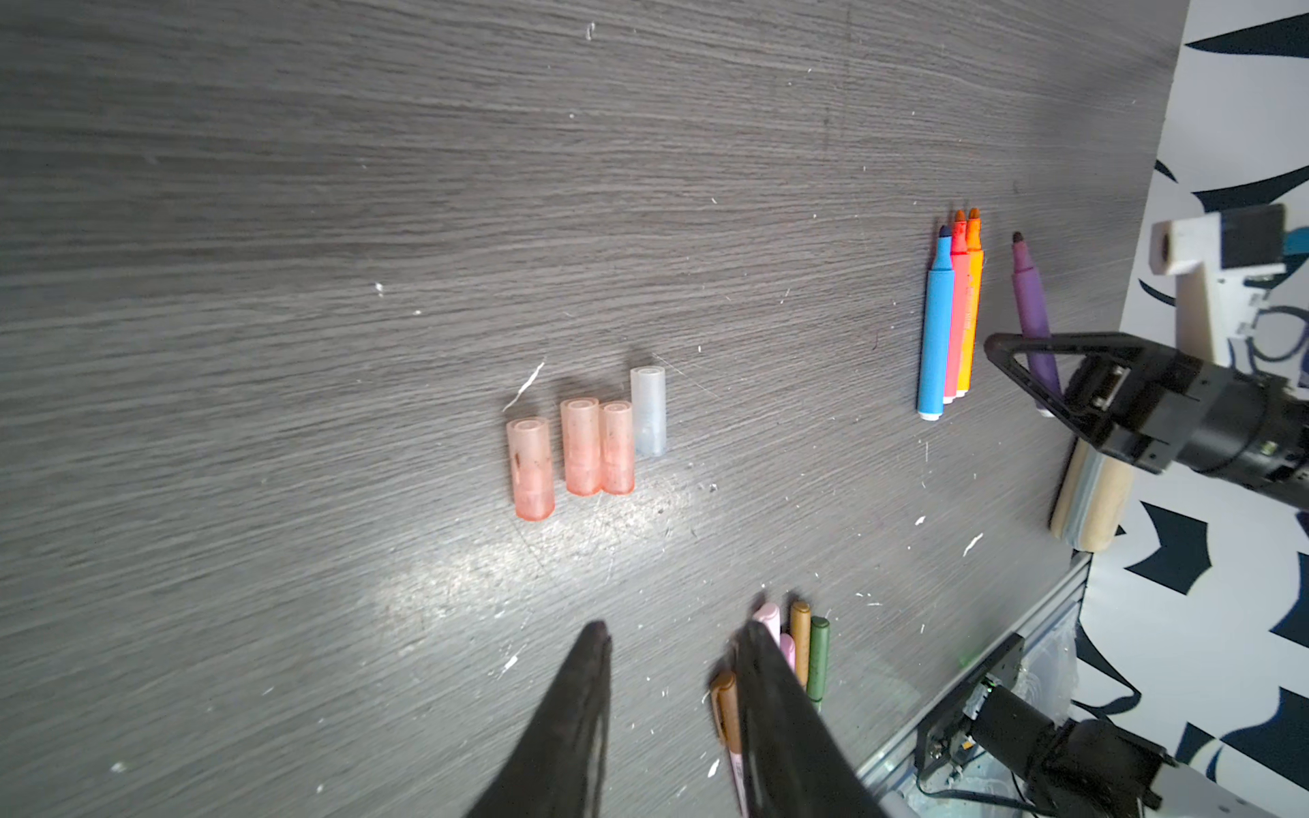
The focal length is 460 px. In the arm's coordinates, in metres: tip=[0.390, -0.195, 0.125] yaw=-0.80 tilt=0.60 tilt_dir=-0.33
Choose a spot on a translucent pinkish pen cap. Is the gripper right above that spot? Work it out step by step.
Translucent pinkish pen cap: pixel (529, 433)
Going straight down, the gripper lands at: (529, 480)
Gap right in the image: about 0.001 m
Gap up in the image: about 0.018 m
Image right, in the arm's axes = (cos(yaw), sin(yaw)) = (cos(-0.80), sin(-0.80)) = (0.697, -0.717)
Image up, in the arm's axes = (-sin(yaw), cos(yaw)) = (0.717, 0.697)
Move = gap right * image right + gap up * image up = 0.001 * (0.697, -0.717) + 0.018 * (0.717, 0.697) = (0.014, 0.012) m
Target = tip + move = (0.390, -0.195) + (0.014, 0.012) = (0.404, -0.183) m
Distance to move = sqrt(0.014^2 + 0.012^2) = 0.018 m
Lined up (within 0.02 m)? 0.018 < 0.02, so yes
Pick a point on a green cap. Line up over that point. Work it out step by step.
Green cap: pixel (820, 628)
Going straight down, the gripper lands at: (529, 480)
Gap right in the image: about 0.180 m
Gap up in the image: about -0.135 m
Image right, in the arm's axes = (cos(yaw), sin(yaw)) = (cos(-0.80), sin(-0.80)) = (0.697, -0.717)
Image up, in the arm's axes = (-sin(yaw), cos(yaw)) = (0.717, 0.697)
Move = gap right * image right + gap up * image up = 0.180 * (0.697, -0.717) + (-0.135) * (0.717, 0.697) = (0.029, -0.223) m
Target = tip + move = (0.390, -0.195) + (0.029, -0.223) = (0.419, -0.418) m
Distance to move = sqrt(0.029^2 + (-0.223)^2) = 0.225 m
Lined up before the move (within 0.02 m)? 0.225 >= 0.02, so no
